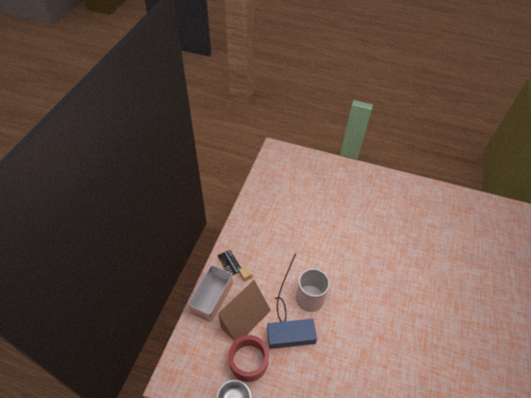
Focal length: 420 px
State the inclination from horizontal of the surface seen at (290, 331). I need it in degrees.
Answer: 0 degrees
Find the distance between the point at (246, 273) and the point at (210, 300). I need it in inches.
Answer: 4.7in
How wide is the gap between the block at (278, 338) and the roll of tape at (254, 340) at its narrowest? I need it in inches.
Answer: 0.4in
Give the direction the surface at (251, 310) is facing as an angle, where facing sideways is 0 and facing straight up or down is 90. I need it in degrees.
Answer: 34 degrees
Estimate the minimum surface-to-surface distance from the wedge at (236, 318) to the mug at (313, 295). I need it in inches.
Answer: 2.9in
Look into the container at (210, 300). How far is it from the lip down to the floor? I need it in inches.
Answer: 2.0in
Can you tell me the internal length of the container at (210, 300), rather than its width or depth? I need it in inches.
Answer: 4.8in
